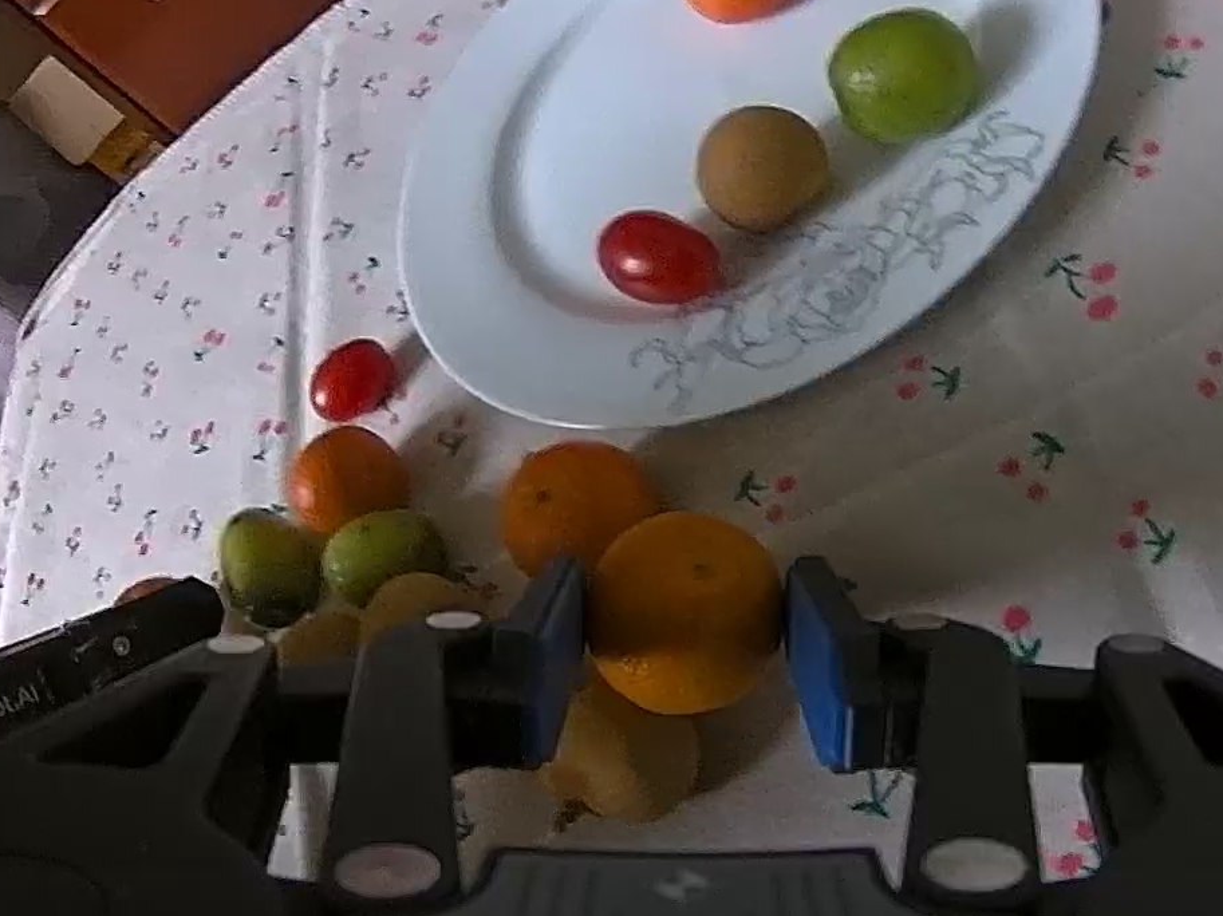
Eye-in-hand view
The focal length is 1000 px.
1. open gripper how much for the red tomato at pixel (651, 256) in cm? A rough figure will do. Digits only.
3
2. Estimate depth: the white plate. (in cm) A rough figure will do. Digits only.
29
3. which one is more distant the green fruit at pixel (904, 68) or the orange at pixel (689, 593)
green fruit
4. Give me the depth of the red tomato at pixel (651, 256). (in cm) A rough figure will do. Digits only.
22
